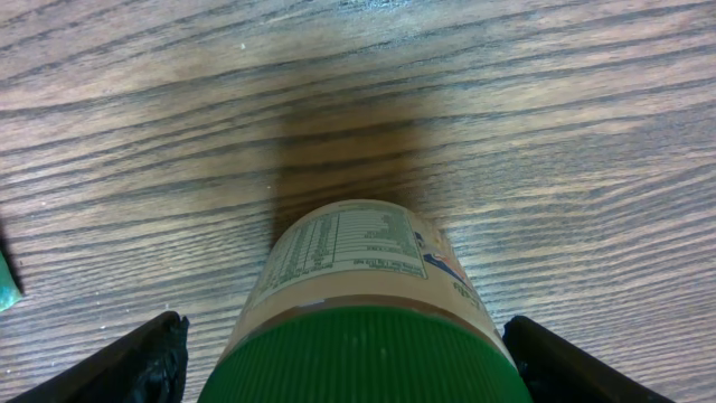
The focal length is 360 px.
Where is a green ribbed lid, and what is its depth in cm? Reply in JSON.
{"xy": [371, 354], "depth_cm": 5.5}
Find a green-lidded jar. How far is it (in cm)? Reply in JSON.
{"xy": [364, 328], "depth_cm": 5.9}
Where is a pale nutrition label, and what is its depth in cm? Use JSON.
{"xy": [359, 239], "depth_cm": 8.7}
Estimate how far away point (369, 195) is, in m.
0.12
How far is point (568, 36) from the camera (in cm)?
10.6
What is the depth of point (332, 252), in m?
0.08
